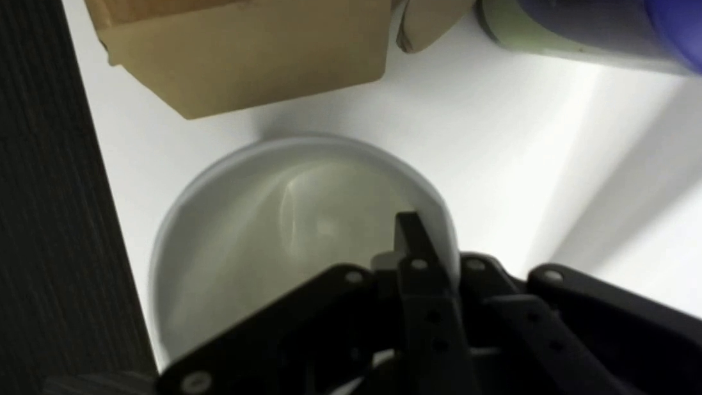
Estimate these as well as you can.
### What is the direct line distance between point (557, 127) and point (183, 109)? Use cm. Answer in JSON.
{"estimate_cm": 17.9}

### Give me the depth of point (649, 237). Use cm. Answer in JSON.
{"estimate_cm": 22.7}

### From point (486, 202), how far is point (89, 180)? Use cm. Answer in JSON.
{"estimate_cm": 99.2}

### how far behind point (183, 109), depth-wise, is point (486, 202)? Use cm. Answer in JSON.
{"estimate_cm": 5.8}

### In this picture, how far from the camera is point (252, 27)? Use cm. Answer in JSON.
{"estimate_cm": 17.3}

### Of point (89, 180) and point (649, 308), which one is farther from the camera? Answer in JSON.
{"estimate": "point (89, 180)"}

